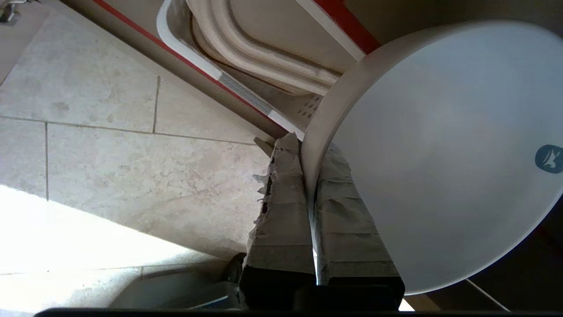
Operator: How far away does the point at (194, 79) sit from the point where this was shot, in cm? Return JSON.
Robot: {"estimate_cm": 48.8}
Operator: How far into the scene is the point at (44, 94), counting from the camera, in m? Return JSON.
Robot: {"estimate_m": 0.501}
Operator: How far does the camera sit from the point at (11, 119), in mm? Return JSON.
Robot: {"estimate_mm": 498}
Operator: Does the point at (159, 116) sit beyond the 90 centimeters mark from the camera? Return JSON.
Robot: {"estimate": false}
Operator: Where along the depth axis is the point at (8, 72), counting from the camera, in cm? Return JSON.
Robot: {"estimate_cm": 43.3}
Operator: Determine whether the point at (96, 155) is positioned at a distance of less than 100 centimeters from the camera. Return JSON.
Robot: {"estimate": true}
